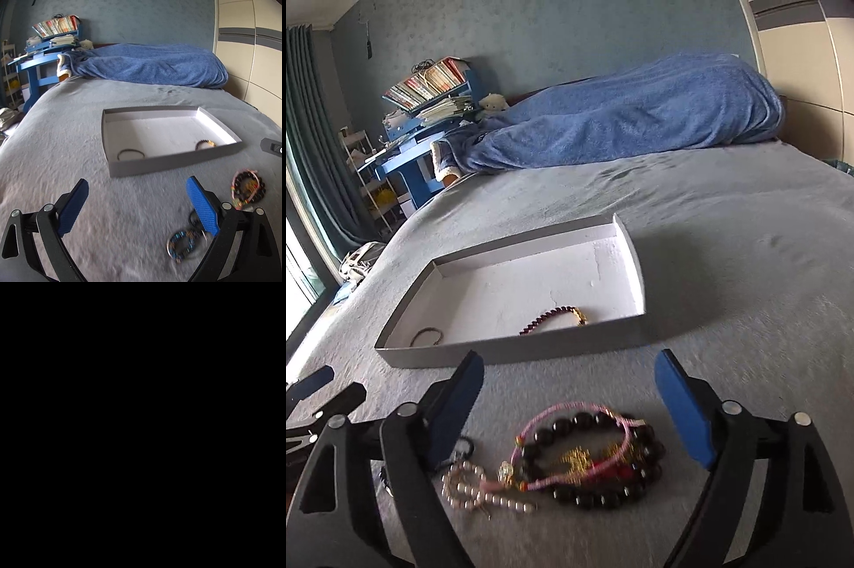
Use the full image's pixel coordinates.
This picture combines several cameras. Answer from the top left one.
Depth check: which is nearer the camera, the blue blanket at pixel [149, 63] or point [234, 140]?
Point [234, 140]
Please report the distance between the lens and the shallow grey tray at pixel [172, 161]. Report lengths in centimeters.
Around 20.5cm
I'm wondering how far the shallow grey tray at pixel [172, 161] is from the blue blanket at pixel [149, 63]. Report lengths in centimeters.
Around 90.6cm
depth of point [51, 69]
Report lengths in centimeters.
Around 132.9cm
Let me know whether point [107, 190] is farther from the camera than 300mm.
No
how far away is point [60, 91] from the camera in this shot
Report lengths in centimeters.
Around 51.7cm
